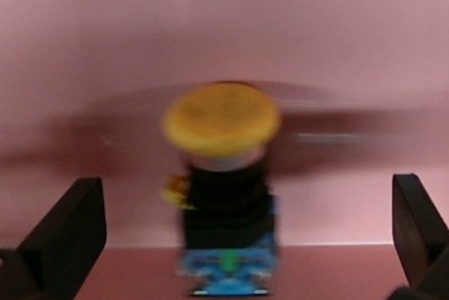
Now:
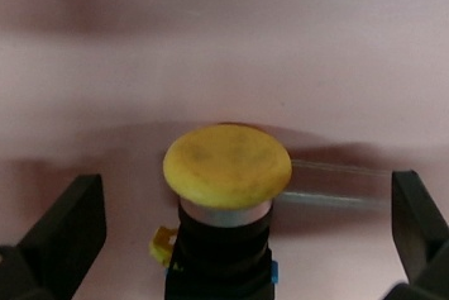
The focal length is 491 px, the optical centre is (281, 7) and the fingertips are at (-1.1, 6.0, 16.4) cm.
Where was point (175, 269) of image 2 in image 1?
[188, 206]
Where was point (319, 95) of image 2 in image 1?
[303, 47]
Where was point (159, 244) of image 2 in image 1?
[171, 189]
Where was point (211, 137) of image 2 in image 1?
[206, 96]
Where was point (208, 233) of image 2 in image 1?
[208, 177]
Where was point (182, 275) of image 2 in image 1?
[194, 210]
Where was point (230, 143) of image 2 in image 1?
[223, 100]
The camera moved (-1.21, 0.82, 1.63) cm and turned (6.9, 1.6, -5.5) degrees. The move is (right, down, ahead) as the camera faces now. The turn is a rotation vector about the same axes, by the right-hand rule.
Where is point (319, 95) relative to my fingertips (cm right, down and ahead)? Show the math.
Match in image 1: (303, 47)
Lens distortion: small
With the camera's turn undone = (303, 47) rotated by (-6.9, -1.6, 5.5) degrees = (283, 109)
Shift in x = 283 - 319 = -36 px
Pixels from centre = 283 - 281 = 2 px
Depth = (focal length · move right - pixels from centre · move ahead) / shift = (491 · (-1.21) - 2 · 1.63) / (-36) = (-594.11 - 3.26) / (-36) = -597.37 / (-36) = 16.6 cm
Right of the camera = (x - centre x) · depth / focal length = (319 - 281) · 16.6 / 491 = 1.3 cm
Down from the camera = (y - centre y) · depth / focal length = (95 - 7) · 16.6 / 491 = 3.0 cm
Offset = (right, down, depth) - fingertips = (1.3, 3.0, 16.6) - (-1.1, 6.0, 16.4) = (2.4, -3.0, 0.2) cm
Between the fingers? no
